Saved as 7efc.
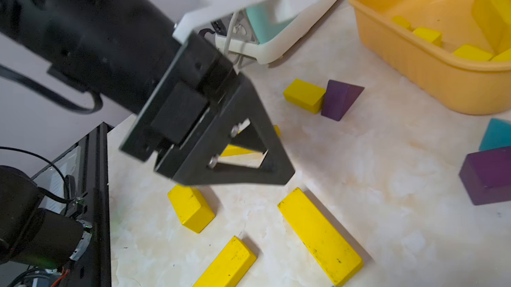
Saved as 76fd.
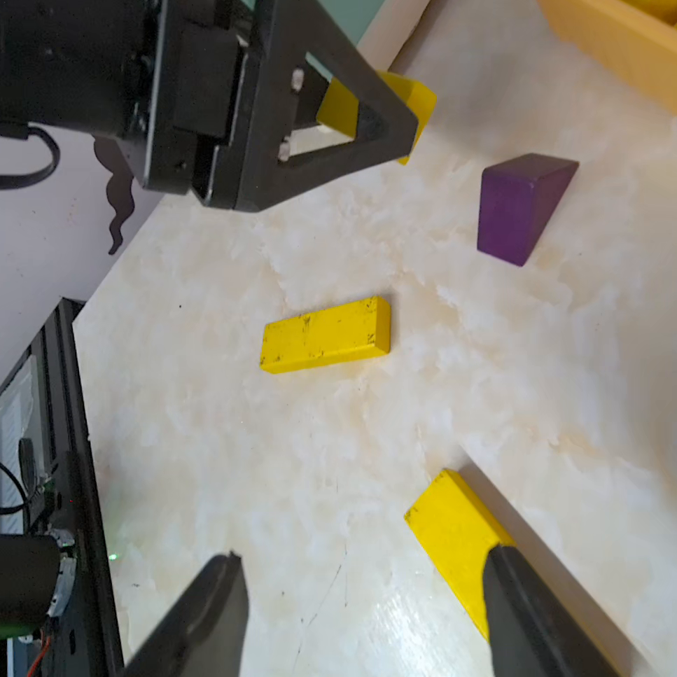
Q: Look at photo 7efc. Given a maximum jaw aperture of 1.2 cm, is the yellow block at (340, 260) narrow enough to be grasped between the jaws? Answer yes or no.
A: No
